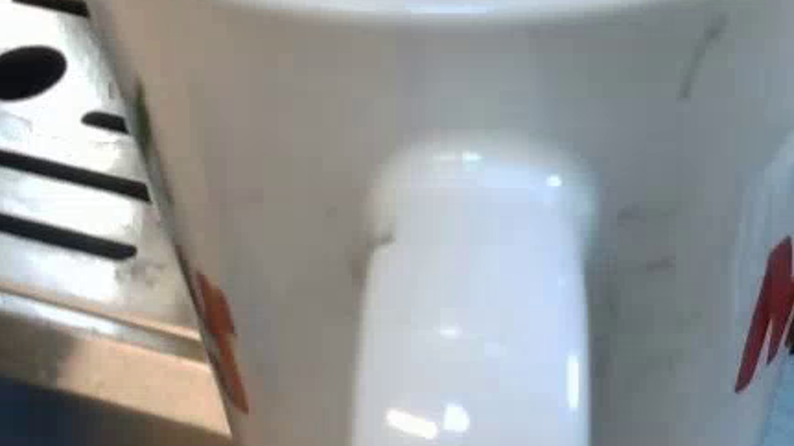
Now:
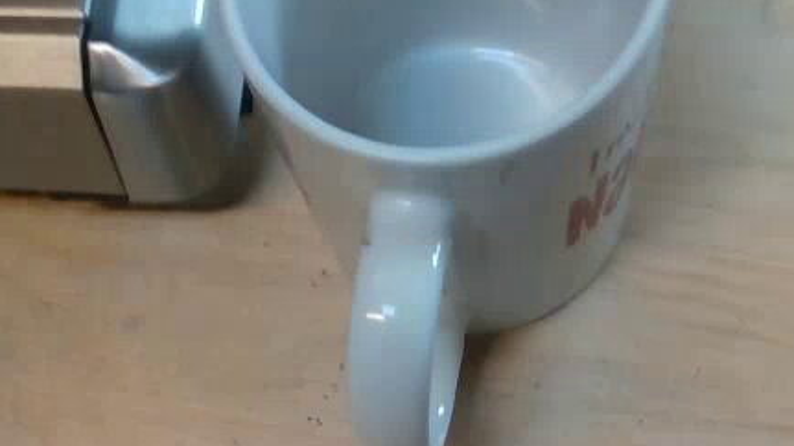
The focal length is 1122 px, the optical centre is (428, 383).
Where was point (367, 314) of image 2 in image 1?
moved
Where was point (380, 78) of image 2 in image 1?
out of view
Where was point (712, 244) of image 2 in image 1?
out of view
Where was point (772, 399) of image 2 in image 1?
out of view
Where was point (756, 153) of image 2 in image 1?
out of view
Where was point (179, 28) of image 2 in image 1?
out of view
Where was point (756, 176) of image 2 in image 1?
out of view
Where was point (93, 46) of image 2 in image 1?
out of view
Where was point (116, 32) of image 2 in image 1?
out of view
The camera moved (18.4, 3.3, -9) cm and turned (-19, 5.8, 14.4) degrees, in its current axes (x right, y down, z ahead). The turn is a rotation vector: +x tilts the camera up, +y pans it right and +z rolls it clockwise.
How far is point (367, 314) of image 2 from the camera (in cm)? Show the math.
Same point in image 1: it moved, so can't triangulate
Estimated depth ≈ 19.9 cm
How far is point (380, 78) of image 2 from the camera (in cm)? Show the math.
Same point in image 1: out of view, so can't triangulate
Estimated depth ≈ 28.7 cm
